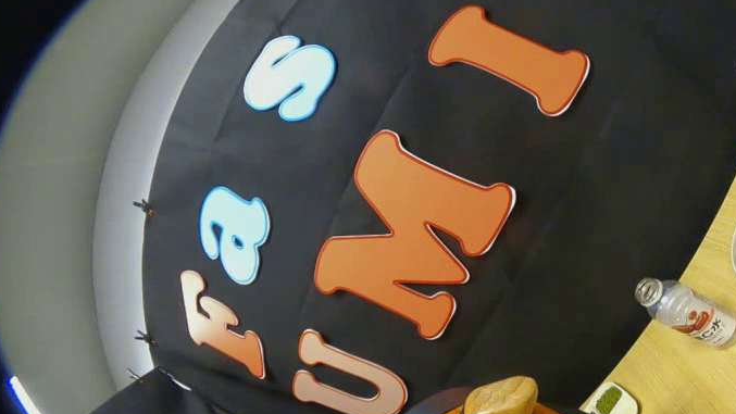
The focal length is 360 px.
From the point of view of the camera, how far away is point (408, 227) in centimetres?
64.8

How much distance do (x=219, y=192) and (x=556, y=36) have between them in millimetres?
824

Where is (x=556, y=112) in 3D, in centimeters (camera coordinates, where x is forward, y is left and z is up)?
(53.2, -31.4, 20.2)

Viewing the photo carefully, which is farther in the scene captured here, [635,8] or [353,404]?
[353,404]

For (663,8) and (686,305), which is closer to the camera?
(686,305)

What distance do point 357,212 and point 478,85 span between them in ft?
1.154

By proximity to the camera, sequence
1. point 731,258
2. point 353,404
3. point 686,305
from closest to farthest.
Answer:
point 686,305
point 731,258
point 353,404

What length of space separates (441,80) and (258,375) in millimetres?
963

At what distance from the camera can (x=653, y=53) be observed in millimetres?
441

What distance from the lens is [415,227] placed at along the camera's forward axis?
25.30 inches

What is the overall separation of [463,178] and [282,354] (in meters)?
0.670

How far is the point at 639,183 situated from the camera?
486mm

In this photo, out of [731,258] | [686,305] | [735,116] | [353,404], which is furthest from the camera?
[353,404]

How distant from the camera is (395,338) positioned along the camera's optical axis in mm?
697

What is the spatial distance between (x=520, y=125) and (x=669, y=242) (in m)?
0.389

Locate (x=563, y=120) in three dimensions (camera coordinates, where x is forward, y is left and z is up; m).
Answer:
(0.528, -0.328, 0.187)

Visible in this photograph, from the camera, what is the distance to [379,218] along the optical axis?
26.24 inches

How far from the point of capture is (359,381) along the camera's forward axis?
0.769m

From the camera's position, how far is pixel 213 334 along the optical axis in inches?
35.90

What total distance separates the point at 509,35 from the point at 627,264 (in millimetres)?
553

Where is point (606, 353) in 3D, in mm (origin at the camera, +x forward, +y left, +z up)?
(536, -476, -348)

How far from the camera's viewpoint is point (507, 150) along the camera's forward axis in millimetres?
571
